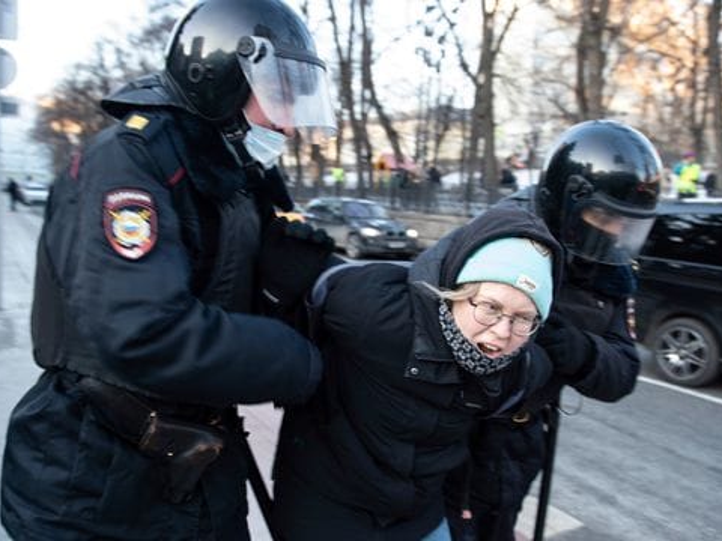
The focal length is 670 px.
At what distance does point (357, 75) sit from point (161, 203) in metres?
30.3

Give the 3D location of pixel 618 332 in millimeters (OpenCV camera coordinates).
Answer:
(846, 205, 2199)

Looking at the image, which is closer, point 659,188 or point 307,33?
point 307,33

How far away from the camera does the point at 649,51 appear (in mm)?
27784

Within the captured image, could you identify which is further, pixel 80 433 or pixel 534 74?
pixel 534 74

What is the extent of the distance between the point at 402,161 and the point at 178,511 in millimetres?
27754

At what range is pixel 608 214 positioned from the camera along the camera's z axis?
218 centimetres

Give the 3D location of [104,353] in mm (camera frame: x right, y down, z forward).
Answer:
(-446, 145, 1174)

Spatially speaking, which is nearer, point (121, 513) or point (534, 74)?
point (121, 513)

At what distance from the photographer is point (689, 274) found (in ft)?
21.6

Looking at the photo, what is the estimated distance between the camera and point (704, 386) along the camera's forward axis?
21.1 feet

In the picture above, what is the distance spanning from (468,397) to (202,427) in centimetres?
65

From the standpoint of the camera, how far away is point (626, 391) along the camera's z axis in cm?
209

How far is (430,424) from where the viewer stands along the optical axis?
1.64m

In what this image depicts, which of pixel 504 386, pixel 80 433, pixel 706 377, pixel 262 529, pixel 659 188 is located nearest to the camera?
pixel 80 433

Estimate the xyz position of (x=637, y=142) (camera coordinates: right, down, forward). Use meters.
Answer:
(0.95, -0.44, 2.32)

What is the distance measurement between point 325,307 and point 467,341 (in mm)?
343

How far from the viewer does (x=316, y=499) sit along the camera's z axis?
5.74ft

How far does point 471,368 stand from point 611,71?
31.3 m

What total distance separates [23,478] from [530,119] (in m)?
37.6

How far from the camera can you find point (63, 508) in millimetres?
1356

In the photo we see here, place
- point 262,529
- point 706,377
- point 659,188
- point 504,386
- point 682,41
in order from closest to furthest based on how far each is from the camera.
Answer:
point 504,386, point 659,188, point 262,529, point 706,377, point 682,41

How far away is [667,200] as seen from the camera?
23.7ft
